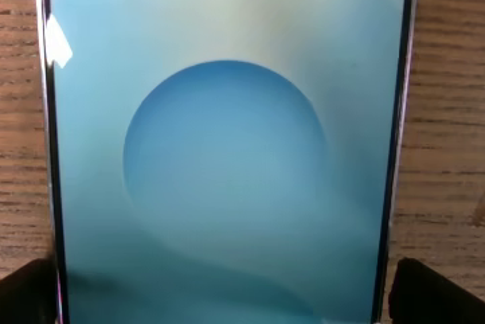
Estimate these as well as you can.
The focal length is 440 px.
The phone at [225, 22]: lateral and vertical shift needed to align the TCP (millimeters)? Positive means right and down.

0, -55

